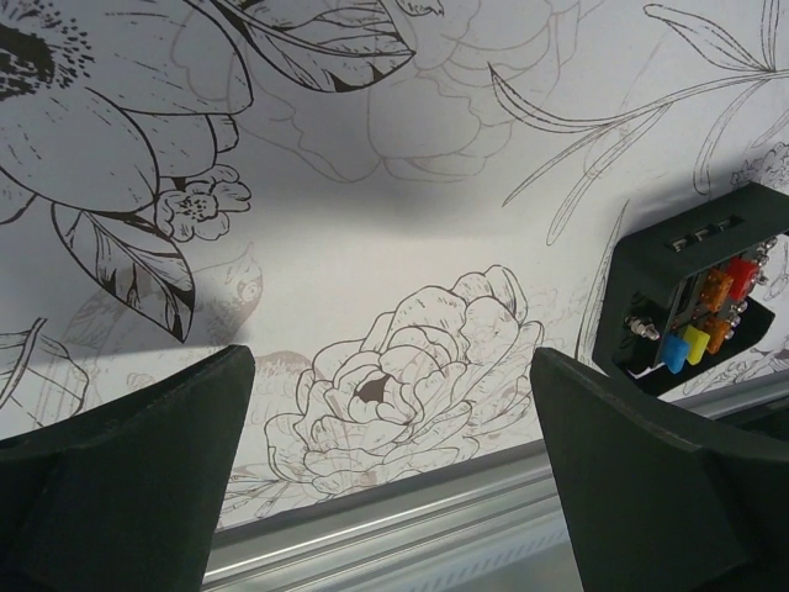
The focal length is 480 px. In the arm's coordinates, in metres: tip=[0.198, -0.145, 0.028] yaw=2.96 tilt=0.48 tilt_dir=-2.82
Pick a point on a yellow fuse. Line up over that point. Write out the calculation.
Yellow fuse: pixel (697, 338)
Going straight down, the gripper lands at: (346, 308)
Error right in the image ≈ 0.163 m
Error up in the image ≈ -0.050 m
Image right, in the arm's axes = (cos(yaw), sin(yaw)) = (cos(2.96), sin(2.96)) = (-0.984, 0.181)
Image up, in the arm's axes = (-sin(yaw), cos(yaw)) = (-0.181, -0.984)
Move = error right × image right + error up × image up = 0.163 × (-0.984, 0.181) + (-0.050) × (-0.181, -0.984) = (-0.151, 0.079) m
Goal = tip + move = (0.198, -0.145) + (-0.151, 0.079) = (0.047, -0.066) m
Distance to move = √((-0.151)² + 0.079²) = 0.170 m
Lined up to begin with (within 0.02 m)? 0.170 ≥ 0.02, so no
